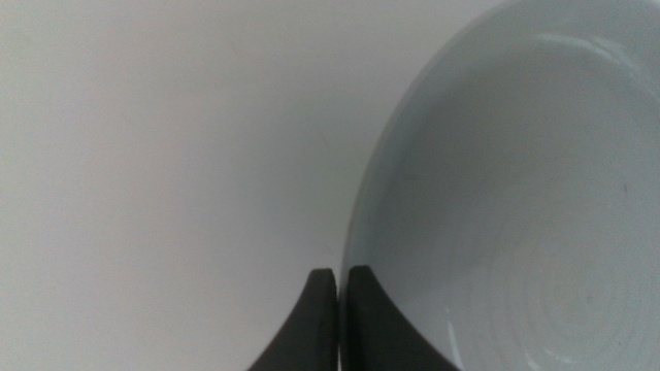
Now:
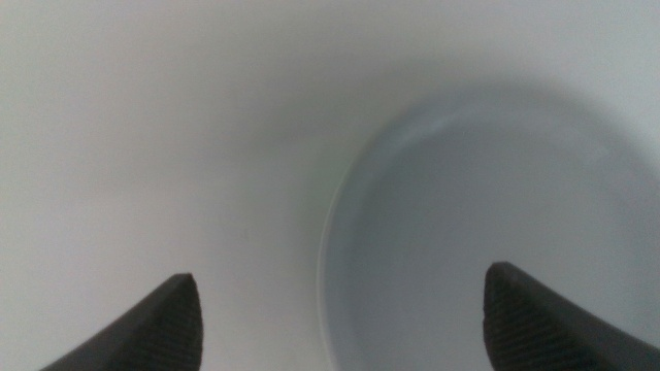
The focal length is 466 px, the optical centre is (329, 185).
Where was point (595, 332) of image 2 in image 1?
on the gripper
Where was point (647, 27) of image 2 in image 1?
out of view
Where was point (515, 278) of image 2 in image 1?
on the gripper
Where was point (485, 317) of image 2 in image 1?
on the gripper
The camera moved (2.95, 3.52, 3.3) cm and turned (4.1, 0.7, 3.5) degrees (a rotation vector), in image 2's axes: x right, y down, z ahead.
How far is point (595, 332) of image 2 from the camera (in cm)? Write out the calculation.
Same point in image 1: it moves with the camera, so can't triangulate
Estimated depth ≈ 8.3 cm
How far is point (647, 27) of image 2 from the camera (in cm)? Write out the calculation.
Same point in image 1: out of view, so can't triangulate
Estimated depth ≈ 29.8 cm
